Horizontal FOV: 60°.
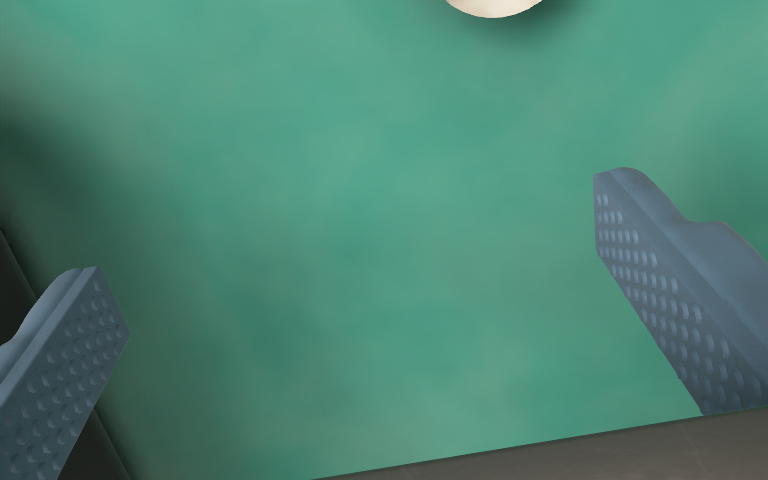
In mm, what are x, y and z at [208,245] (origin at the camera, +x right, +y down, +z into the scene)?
(-51, 2, 194)

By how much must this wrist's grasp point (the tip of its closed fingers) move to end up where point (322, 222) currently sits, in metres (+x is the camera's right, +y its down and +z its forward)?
(-0.010, -0.009, 0.039)

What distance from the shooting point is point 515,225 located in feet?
0.638

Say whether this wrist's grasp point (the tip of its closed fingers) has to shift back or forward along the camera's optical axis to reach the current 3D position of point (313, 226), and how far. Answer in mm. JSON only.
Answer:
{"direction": "forward", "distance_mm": 40}

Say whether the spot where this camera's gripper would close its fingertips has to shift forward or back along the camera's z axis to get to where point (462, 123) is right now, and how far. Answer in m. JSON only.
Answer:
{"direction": "forward", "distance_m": 0.027}

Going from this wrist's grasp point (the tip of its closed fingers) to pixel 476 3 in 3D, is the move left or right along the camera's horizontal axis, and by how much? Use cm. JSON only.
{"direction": "right", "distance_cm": 2.9}

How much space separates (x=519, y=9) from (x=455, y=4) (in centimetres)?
1.5

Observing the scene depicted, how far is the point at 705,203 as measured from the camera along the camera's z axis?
0.193 meters

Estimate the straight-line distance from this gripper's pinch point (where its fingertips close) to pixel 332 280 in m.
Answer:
0.050

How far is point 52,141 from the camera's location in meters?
0.178

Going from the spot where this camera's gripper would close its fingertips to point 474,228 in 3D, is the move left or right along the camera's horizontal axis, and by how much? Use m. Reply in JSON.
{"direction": "right", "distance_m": 0.034}

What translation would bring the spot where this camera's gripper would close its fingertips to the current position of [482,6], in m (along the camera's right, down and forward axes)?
(0.030, -0.058, 0.001)

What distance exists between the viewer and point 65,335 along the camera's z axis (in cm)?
13.2

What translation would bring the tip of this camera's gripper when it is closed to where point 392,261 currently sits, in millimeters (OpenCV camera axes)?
(10, 2, 46)

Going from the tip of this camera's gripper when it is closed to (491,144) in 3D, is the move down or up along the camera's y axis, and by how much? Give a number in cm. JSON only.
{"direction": "up", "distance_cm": 3.0}

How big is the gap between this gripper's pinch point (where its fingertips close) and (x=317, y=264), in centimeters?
4.7

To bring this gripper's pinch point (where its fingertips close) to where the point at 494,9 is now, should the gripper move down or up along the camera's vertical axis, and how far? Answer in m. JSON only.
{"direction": "up", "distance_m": 0.057}

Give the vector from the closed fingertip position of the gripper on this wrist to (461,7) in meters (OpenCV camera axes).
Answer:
(0.026, -0.058, 0.001)
